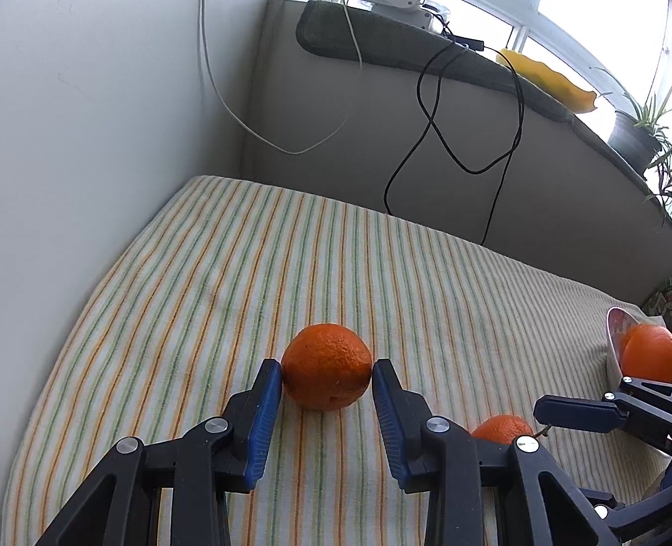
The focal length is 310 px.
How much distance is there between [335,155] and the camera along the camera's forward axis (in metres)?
0.43

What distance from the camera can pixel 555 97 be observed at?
1.171 ft

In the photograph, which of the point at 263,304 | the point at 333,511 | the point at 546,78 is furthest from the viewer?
the point at 546,78

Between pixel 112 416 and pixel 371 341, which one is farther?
pixel 371 341

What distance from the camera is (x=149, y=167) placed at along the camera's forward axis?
18.6 cm

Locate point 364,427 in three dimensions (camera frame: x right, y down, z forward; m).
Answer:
(0.013, 0.071, 0.128)

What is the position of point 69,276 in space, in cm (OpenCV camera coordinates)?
(-14.7, -0.1, 12.1)

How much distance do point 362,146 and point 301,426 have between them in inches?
15.61

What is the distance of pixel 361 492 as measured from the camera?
0.344 feet

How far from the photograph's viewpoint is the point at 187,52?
0.571 ft

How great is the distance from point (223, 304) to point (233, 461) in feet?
0.36

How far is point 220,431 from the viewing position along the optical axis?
6.4 centimetres

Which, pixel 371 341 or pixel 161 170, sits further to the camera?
pixel 161 170

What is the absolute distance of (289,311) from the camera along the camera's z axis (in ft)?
0.55

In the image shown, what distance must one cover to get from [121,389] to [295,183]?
1.353ft

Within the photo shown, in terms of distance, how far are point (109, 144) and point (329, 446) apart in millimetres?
201

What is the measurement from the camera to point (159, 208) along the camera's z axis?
21.7 centimetres
